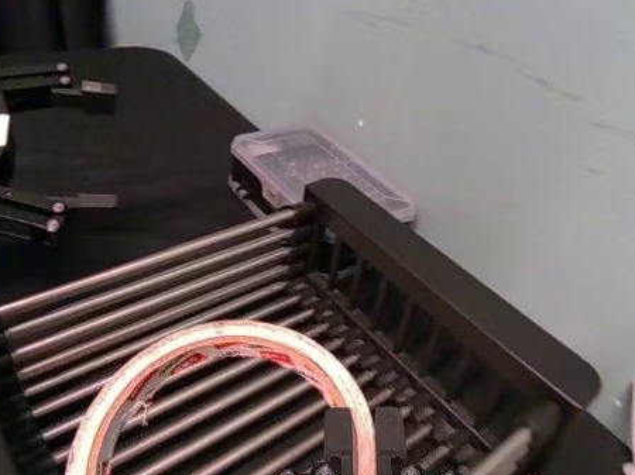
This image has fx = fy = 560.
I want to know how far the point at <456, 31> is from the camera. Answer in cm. 37.6cm.
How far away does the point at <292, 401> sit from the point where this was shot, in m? 0.327m.
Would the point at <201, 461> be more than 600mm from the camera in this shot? No.
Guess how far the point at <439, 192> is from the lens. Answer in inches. 16.8in.
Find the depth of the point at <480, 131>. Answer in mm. 378mm.
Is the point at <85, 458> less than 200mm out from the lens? Yes.
